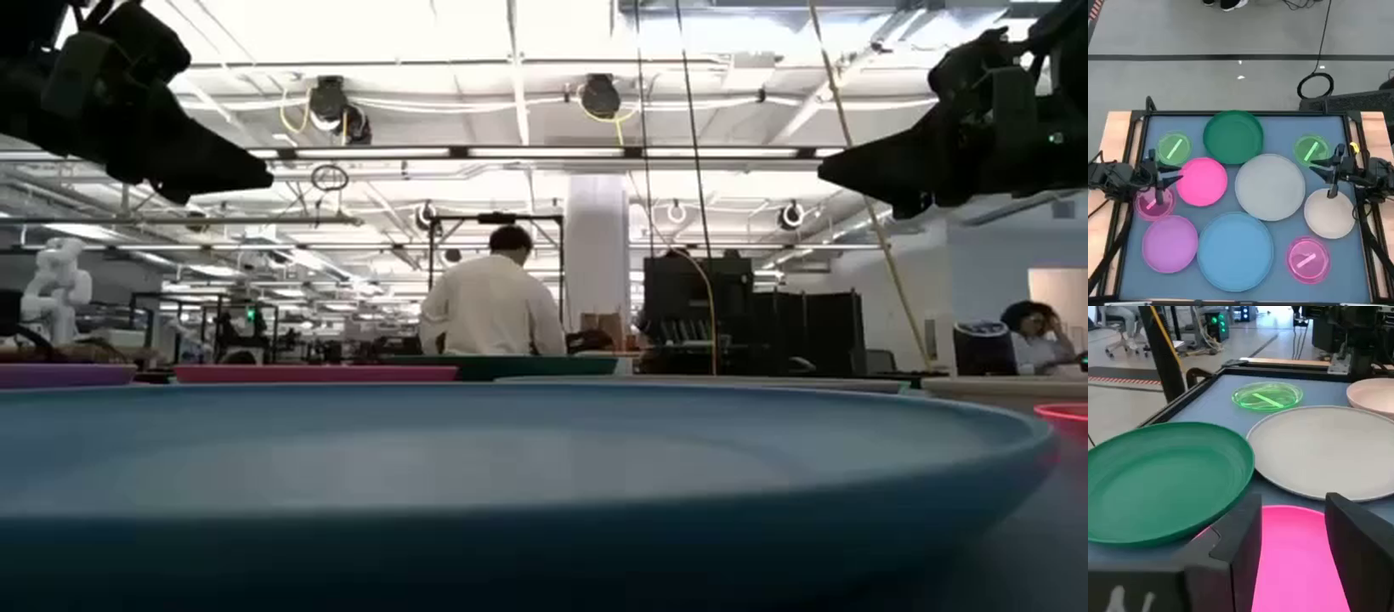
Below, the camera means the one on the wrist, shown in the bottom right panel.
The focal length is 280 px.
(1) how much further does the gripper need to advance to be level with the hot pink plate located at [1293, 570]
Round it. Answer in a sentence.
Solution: Ignoring sideways offset, the hot pink plate located at [1293, 570] is ahead of the fingertips along the gripper's axis by 4 inches.
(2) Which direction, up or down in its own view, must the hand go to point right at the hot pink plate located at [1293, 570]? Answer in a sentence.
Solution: To face the hot pink plate located at [1293, 570] head-on, the arm should shift in its camera frame down.
